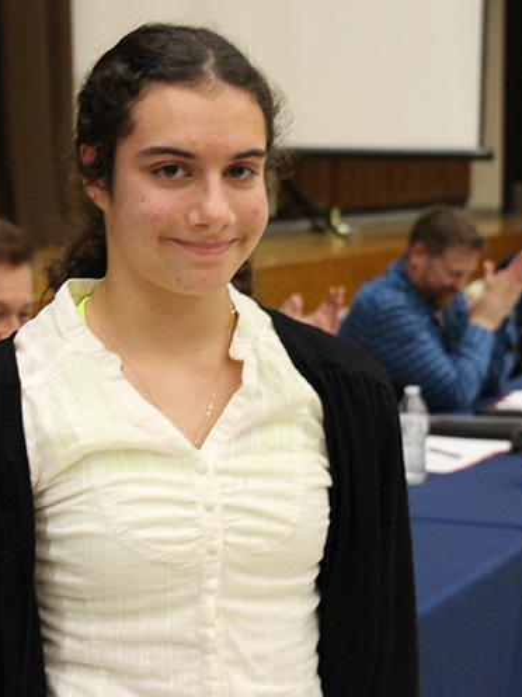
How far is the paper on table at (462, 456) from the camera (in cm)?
264.8
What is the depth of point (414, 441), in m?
2.40
